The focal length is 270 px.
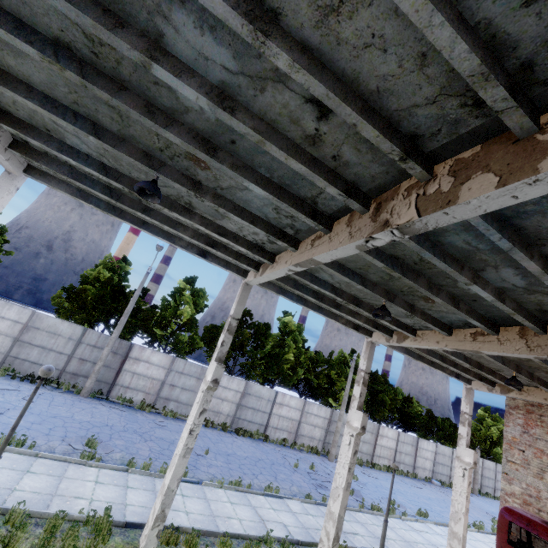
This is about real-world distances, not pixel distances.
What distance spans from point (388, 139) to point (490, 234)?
7.89 feet

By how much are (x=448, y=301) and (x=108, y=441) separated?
47.9 ft

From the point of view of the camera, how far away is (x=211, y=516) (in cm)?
948

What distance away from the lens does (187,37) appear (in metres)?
3.29

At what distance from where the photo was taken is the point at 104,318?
20.3 metres

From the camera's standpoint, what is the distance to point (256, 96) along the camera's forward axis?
3697 millimetres

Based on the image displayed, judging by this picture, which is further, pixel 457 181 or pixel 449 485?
pixel 449 485

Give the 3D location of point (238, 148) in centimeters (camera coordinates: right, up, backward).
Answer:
(-60, 212, -462)

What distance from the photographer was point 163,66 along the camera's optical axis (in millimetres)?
3434

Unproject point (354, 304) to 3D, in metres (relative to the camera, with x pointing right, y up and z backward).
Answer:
(2.55, -0.97, -8.73)

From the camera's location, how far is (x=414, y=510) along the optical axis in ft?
58.4

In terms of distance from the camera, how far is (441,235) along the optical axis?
506 centimetres

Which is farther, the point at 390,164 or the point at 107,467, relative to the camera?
the point at 107,467

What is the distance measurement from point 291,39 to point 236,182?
2763 millimetres

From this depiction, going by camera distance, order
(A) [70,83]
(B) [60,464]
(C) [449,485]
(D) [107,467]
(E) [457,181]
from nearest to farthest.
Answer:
(E) [457,181] → (A) [70,83] → (B) [60,464] → (D) [107,467] → (C) [449,485]

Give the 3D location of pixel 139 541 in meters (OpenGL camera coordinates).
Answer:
(-3.57, -7.12, -7.29)

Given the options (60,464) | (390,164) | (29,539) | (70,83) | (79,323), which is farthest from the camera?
(79,323)

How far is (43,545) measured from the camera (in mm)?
6066

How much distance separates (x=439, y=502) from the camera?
22.1 metres

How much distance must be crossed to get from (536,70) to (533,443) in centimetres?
1550

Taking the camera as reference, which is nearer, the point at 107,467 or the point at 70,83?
the point at 70,83

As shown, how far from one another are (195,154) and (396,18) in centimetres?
326

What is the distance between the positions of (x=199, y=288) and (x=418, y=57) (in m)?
24.0
